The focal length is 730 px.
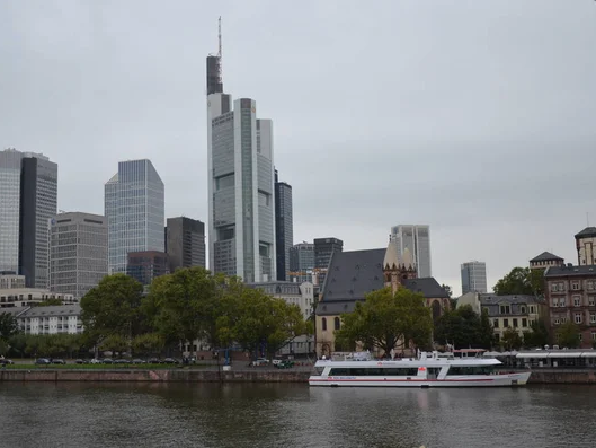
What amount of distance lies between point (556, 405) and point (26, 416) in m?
51.2

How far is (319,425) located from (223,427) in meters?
8.15

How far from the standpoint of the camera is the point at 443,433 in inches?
2247

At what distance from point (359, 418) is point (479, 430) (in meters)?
12.3

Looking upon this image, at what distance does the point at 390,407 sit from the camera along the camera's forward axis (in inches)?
2912

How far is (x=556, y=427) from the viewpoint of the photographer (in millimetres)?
58591

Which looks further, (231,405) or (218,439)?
(231,405)

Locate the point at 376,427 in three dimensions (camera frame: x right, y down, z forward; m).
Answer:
(6.54, 16.83, 60.92)

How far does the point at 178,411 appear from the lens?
72960 millimetres

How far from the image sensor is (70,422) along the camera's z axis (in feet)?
218

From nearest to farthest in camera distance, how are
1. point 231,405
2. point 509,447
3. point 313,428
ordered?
point 509,447 → point 313,428 → point 231,405

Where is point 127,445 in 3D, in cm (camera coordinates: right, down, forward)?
(-1271, 1649, 5454)

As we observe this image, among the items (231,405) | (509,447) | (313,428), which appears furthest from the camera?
(231,405)

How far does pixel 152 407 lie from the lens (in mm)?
76350

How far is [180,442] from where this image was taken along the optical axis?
181ft

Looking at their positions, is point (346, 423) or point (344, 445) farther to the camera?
point (346, 423)

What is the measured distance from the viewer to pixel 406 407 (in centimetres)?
7373

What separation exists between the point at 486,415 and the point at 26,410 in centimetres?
4659

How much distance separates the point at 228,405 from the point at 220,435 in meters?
18.6

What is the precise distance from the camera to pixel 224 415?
68.8 meters

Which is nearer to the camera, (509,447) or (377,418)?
(509,447)

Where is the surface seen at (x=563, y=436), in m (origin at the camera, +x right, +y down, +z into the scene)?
(19.79, 15.76, 54.83)

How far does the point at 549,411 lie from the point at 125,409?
41.8 metres
